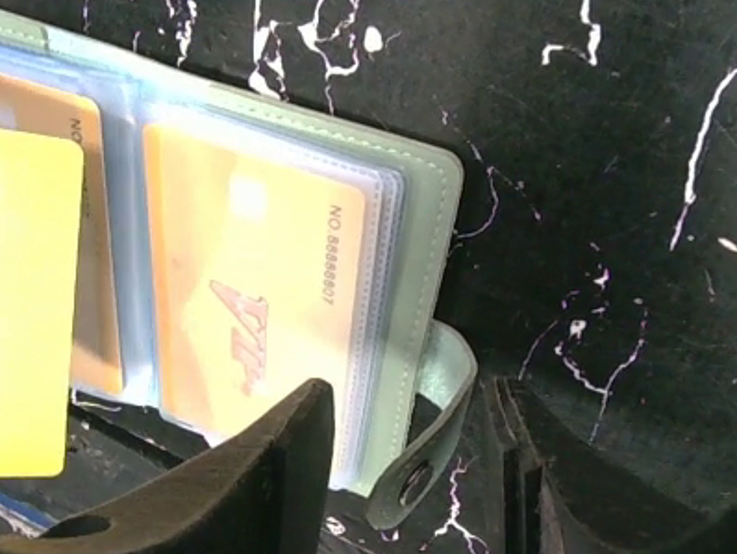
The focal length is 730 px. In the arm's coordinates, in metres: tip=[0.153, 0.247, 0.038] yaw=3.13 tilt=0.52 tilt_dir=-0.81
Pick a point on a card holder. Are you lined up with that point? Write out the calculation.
Card holder: pixel (421, 356)
Spot straight below the gripper: (444, 337)
Error right in the picture: about -0.005 m
Error up in the picture: about -0.005 m
Picture right, in the arm's axes = (cos(yaw), sin(yaw)) = (cos(3.13), sin(3.13)) = (-1.000, 0.012)
Picture up, in the arm's axes = (-sin(yaw), cos(yaw)) = (-0.012, -1.000)
Move = error right * picture right + error up * picture up = -0.005 * (-1.000, 0.012) + (-0.005) * (-0.012, -1.000) = (0.005, 0.005) m
New position = tip + move = (0.153, 0.247) + (0.005, 0.005) = (0.158, 0.252) m
Distance to move = sqrt(0.005^2 + 0.005^2) = 0.007 m
Lined up (within 0.02 m)? 0.007 < 0.02, so yes
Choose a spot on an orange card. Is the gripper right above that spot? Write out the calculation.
Orange card: pixel (256, 238)
Spot straight below the gripper: (444, 337)
Error right in the picture: about -0.042 m
Error up in the picture: about 0.022 m
Picture right, in the arm's axes = (cos(yaw), sin(yaw)) = (cos(3.13), sin(3.13)) = (-1.000, 0.012)
Picture up, in the arm's axes = (-sin(yaw), cos(yaw)) = (-0.012, -1.000)
Move = error right * picture right + error up * picture up = -0.042 * (-1.000, 0.012) + 0.022 * (-0.012, -1.000) = (0.042, -0.023) m
New position = tip + move = (0.153, 0.247) + (0.042, -0.023) = (0.195, 0.224) m
Distance to move = sqrt(0.042^2 + (-0.023)^2) = 0.048 m
Lined up (within 0.02 m)? 0.048 >= 0.02, so no
